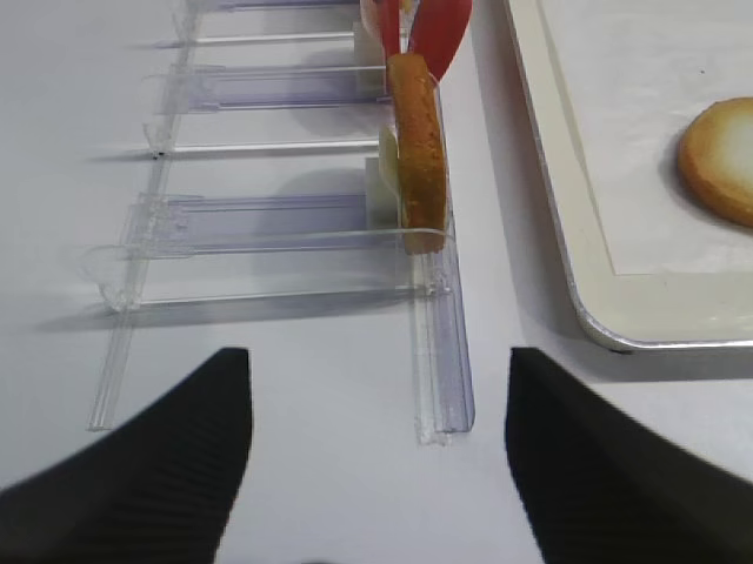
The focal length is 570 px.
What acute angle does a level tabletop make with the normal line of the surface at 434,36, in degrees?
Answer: 31 degrees
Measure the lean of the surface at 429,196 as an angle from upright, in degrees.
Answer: 22 degrees
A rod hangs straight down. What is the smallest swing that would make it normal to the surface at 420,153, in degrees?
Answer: 39 degrees
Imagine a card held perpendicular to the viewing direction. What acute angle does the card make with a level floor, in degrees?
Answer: 29 degrees
